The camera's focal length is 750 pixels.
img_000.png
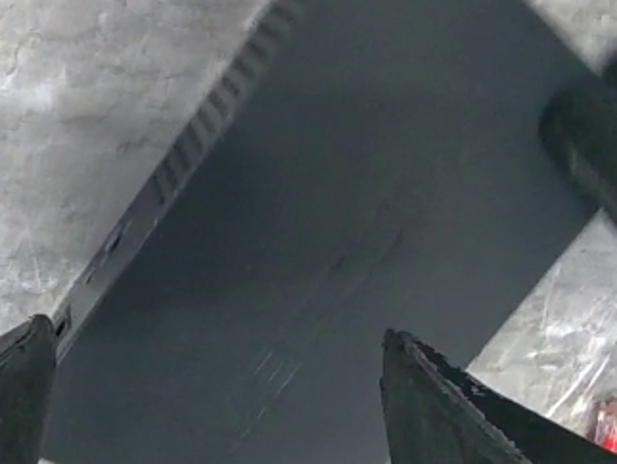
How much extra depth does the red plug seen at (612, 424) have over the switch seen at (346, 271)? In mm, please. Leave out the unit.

87

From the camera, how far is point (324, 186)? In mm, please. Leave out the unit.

176

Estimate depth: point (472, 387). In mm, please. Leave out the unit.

112

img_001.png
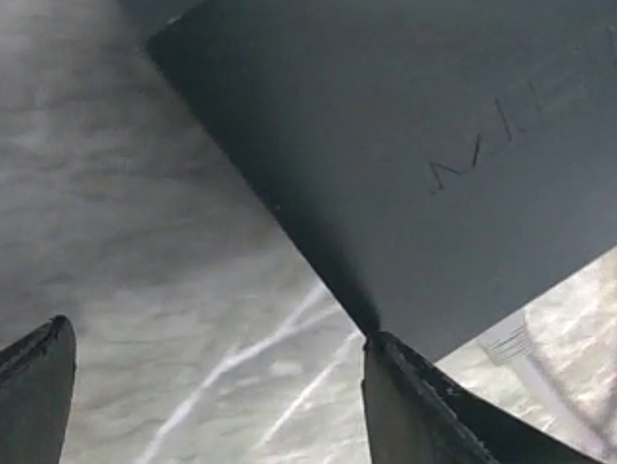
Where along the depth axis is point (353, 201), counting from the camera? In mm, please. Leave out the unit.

126

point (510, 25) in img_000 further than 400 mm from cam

no

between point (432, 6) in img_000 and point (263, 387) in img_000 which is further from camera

point (263, 387) in img_000

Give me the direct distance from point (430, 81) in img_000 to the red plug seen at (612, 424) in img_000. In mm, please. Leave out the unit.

164

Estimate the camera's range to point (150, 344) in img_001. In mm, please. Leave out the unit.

164

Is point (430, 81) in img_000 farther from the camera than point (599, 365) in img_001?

no

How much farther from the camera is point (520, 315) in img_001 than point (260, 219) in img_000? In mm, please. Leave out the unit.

35

